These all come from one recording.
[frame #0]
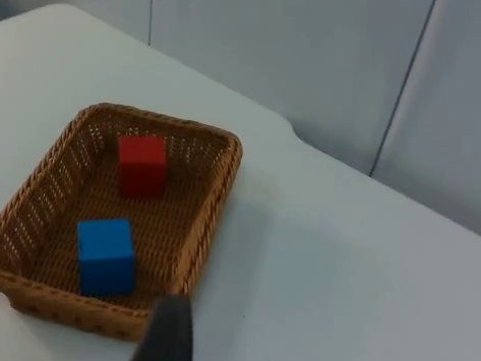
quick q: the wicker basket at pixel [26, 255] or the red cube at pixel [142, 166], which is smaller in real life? red cube
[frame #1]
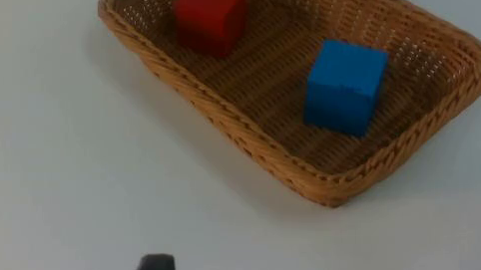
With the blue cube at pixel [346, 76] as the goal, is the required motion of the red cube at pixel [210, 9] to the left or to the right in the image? right
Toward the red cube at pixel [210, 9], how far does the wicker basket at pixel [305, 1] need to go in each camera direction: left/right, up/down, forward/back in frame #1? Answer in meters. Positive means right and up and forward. [-0.090, -0.017, -0.049]
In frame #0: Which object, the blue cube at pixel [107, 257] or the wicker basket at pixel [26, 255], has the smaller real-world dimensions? blue cube
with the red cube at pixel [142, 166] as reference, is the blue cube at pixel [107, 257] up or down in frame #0 down
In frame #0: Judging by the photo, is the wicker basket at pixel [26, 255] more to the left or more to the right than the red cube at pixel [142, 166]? left
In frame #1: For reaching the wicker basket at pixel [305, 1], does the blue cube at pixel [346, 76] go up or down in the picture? up
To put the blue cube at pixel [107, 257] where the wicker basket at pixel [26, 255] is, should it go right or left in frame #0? left
